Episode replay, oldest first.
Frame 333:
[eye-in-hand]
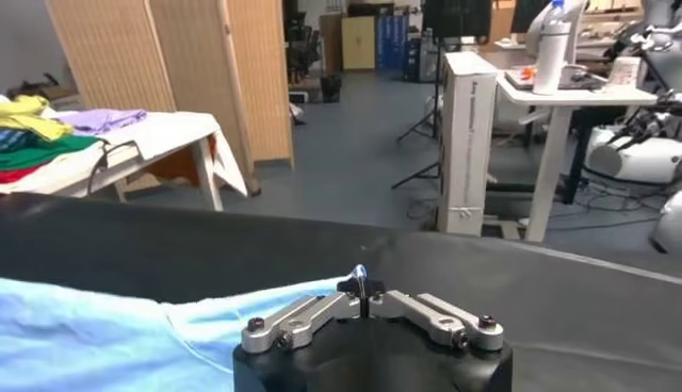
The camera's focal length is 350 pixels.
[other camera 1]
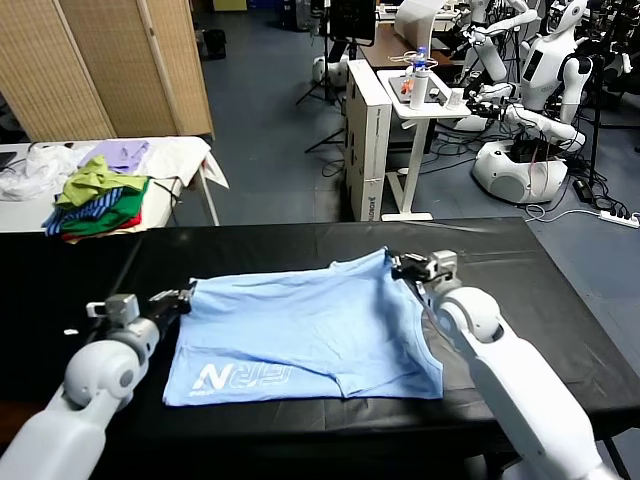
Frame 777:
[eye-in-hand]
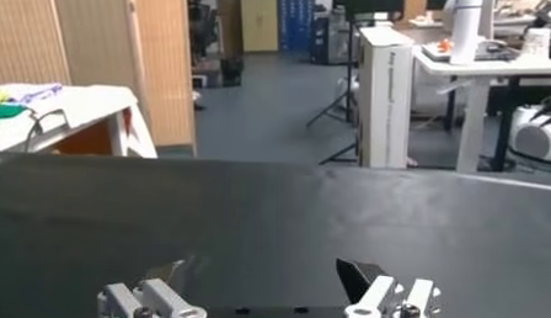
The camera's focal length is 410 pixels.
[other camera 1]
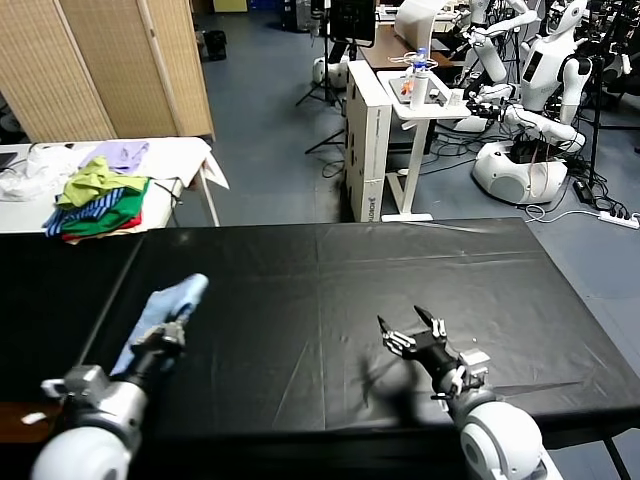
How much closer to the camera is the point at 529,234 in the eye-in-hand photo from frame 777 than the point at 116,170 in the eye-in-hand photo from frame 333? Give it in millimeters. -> 399 mm
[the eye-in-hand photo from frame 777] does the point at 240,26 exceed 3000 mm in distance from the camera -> Yes
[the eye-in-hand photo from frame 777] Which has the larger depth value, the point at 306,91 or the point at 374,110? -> The point at 306,91
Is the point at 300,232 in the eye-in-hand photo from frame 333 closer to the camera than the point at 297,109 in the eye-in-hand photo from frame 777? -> Yes
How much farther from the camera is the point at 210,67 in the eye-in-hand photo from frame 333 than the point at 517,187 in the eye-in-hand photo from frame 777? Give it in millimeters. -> 1522 mm
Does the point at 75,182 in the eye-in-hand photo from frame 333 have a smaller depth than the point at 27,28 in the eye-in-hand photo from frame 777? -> Yes
